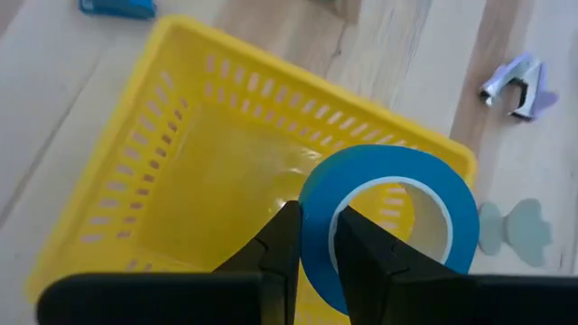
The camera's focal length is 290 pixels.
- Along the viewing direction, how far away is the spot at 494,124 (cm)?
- The depth is 21.7 centimeters.
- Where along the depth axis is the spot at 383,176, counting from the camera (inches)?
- 3.9 inches, roughly.
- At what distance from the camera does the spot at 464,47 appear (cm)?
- Roughly 22.0 centimeters from the viewpoint.
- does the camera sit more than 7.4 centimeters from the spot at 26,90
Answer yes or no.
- yes
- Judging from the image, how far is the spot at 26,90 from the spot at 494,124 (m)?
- ~0.294 meters
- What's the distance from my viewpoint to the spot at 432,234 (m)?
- Roughly 0.109 meters.
